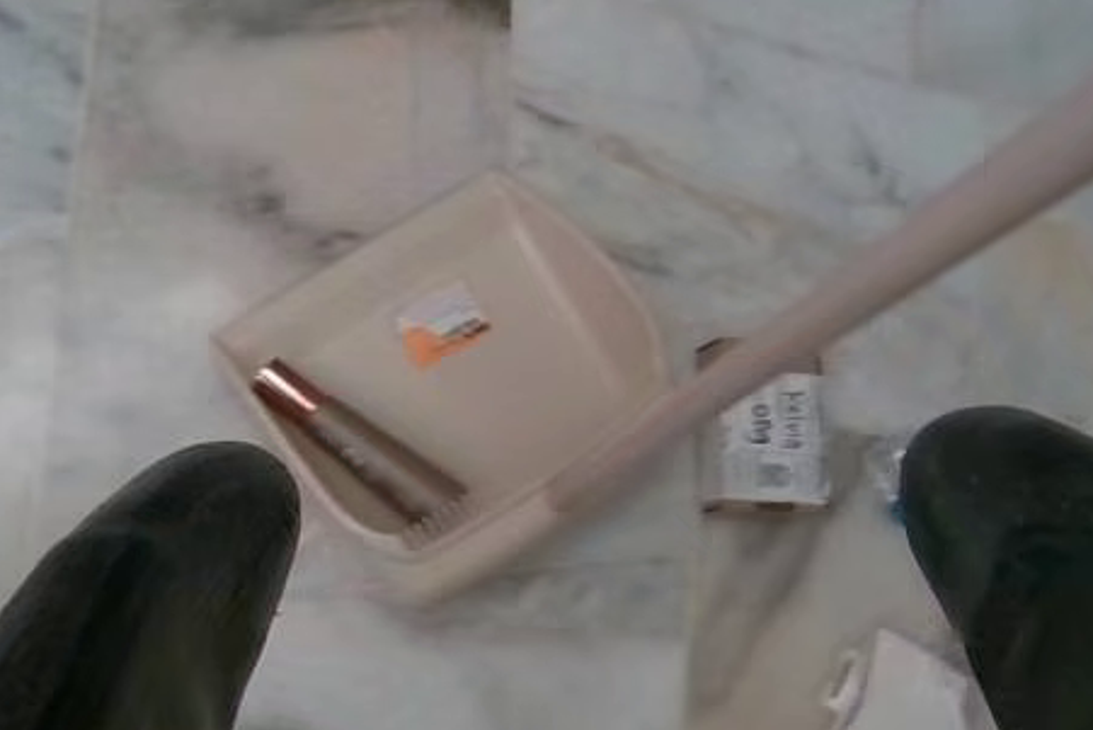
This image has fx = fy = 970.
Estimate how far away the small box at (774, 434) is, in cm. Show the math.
Physical size ≈ 9.2 cm
Endpoints: (706, 434), (825, 434)
Size in the image = 825 - 706 = 119 px
Distance = focal length × physical size / size in the image = 970 × 9.2 / 119 = 75.0 cm
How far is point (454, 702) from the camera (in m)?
0.704
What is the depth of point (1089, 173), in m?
0.197
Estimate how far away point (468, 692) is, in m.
0.707
